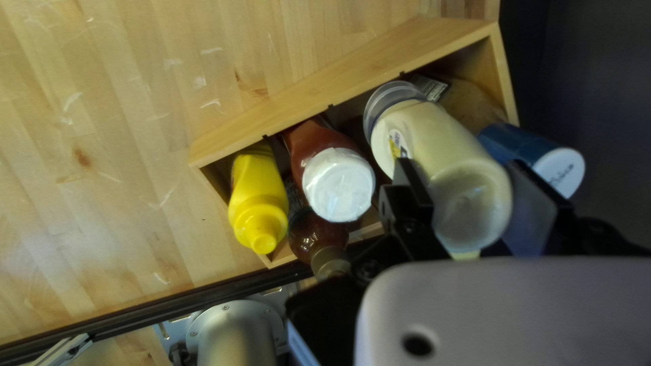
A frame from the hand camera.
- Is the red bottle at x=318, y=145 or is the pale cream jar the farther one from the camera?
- The red bottle.
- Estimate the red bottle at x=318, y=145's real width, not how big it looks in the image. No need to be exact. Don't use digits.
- Two inches.
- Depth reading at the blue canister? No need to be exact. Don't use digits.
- Nine inches.
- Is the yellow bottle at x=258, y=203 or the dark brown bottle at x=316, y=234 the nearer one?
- The yellow bottle.
